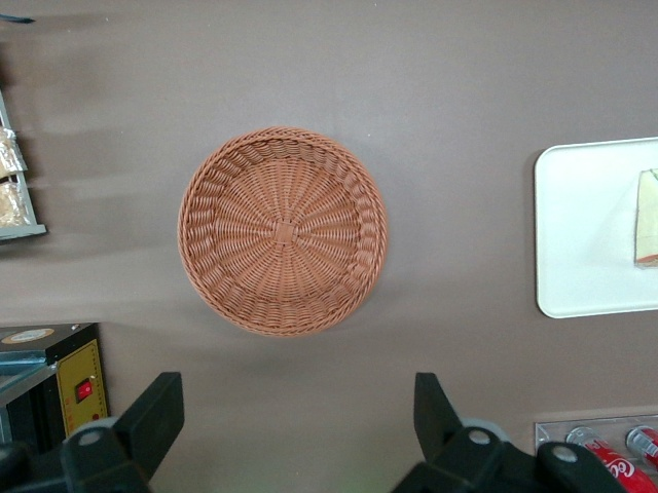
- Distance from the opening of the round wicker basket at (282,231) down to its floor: 4.4 cm
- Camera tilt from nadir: 7 deg
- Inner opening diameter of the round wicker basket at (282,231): 27.8 cm
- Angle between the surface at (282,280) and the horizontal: 3 deg
